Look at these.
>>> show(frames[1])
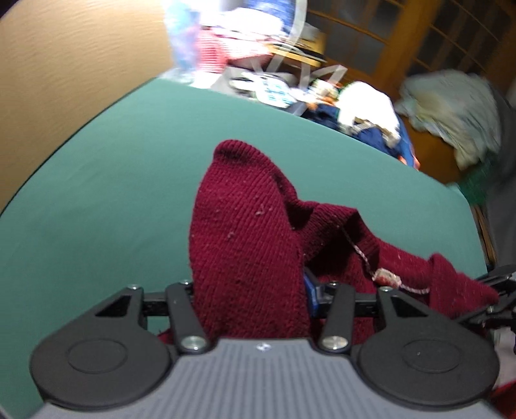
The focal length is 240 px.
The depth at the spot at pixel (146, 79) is 32.9 cm.
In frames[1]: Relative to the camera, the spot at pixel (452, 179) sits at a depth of 119.6 cm.
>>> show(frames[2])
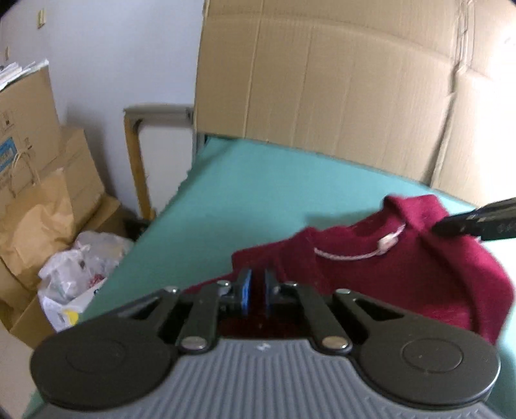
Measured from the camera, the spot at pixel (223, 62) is 36.1 cm away.
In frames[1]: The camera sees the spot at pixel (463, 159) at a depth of 102.9 cm.
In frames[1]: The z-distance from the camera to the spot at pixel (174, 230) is 20.1 cm.
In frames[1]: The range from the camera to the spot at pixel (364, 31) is 165.2 cm.
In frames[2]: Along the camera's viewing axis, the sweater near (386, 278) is 17.0 cm out.
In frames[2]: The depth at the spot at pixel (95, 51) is 42.1 cm.
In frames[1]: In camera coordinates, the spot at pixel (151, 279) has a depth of 17.3 cm.
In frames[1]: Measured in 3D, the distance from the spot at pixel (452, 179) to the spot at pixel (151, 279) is 165.5 cm.
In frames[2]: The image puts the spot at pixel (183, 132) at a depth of 52.1 cm.
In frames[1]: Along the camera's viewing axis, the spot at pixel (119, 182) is 21.0 cm out.
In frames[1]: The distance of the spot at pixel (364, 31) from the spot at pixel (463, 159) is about 160.3 cm.
